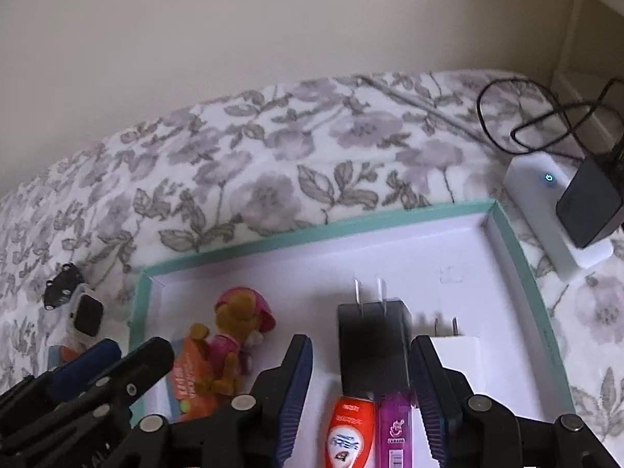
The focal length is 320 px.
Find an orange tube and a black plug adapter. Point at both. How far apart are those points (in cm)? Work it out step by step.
Orange tube: at (350, 435), depth: about 15.9 cm
Black plug adapter: at (376, 379), depth: about 16.2 cm
Offset across the image: about 3.6 cm
Depth offset = 16.2 - 15.9 = 0.3 cm
Distance = sqrt(offset across the image^2 + depth offset^2) = sqrt(3.6^2 + 0.3^2) = 3.6 cm
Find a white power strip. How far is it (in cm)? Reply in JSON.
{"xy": [536, 181], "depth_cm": 22.7}
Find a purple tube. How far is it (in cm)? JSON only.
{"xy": [393, 442], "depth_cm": 16.2}
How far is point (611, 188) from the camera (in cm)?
14.4
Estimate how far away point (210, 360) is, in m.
0.170
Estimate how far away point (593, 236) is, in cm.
17.5
